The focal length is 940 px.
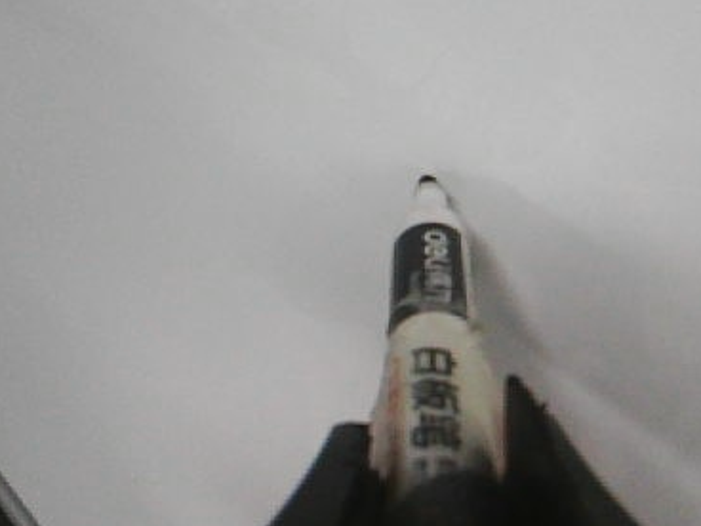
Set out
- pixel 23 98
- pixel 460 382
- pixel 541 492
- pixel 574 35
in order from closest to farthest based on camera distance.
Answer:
pixel 541 492 < pixel 460 382 < pixel 574 35 < pixel 23 98

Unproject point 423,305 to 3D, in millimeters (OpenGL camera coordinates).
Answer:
(12, -7, -154)

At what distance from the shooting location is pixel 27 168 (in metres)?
0.356

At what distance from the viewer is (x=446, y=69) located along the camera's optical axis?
20.1 centimetres

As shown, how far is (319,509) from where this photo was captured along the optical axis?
0.298 ft

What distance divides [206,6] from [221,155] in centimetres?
4.0

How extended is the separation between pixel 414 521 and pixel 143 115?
0.221 m

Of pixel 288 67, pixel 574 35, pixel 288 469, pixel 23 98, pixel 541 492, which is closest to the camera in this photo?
pixel 541 492

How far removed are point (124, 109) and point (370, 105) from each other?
4.24 inches

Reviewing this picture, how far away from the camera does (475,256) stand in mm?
212

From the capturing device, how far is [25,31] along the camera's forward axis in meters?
0.331

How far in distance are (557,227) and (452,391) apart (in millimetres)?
75

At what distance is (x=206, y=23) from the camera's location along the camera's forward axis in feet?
0.840

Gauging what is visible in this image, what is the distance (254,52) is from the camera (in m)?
0.244

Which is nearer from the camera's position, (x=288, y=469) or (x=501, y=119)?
(x=501, y=119)

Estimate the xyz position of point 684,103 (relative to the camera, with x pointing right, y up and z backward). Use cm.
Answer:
(6.1, 2.9, -16.6)

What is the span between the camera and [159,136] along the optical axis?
28.7 centimetres

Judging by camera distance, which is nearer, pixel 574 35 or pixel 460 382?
pixel 460 382

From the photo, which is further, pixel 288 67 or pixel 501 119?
pixel 288 67

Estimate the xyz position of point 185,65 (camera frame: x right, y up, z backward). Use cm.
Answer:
(-4.6, 5.5, -26.7)

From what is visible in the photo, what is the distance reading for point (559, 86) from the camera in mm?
183

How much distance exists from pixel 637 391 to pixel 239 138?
0.416 ft

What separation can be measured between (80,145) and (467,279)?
0.637ft
